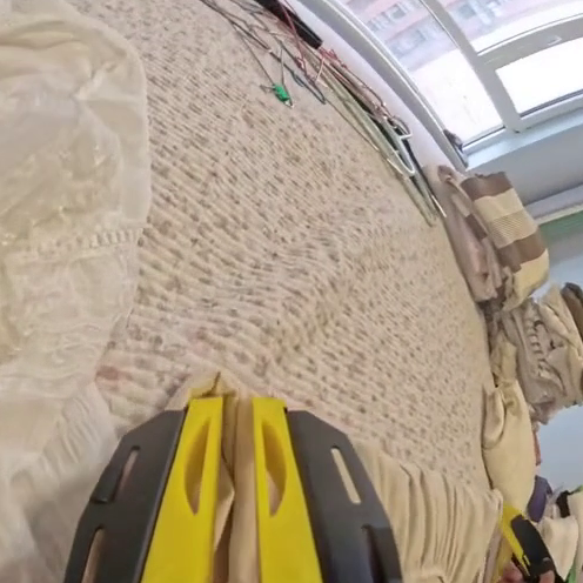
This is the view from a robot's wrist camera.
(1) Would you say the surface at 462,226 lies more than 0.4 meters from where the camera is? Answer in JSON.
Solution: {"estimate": true}
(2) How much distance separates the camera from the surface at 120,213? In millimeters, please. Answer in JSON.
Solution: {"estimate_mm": 172}
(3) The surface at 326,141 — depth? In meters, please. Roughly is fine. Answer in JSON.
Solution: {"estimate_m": 0.51}
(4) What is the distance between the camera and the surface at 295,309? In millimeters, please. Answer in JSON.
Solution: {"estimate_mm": 271}
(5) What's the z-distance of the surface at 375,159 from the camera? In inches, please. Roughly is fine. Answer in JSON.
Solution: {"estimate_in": 26}
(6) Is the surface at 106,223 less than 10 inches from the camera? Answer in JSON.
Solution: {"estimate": true}
